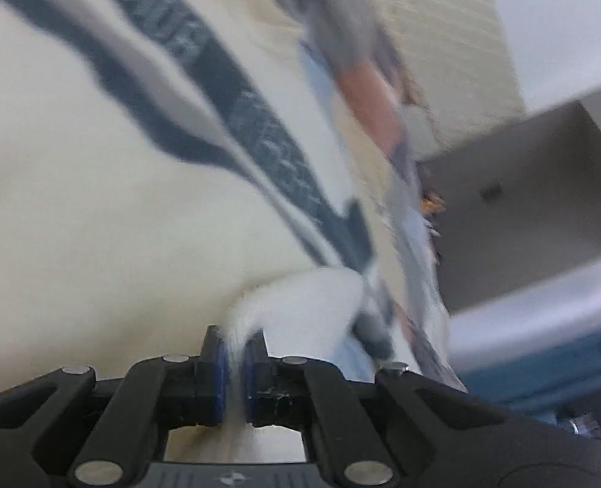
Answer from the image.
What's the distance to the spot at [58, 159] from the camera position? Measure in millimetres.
182
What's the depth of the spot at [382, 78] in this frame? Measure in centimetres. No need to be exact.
105
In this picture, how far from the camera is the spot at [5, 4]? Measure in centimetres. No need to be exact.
17
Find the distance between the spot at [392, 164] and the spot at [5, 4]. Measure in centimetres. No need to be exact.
98
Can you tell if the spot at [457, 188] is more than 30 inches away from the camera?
Yes.
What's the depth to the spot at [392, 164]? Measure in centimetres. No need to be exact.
108
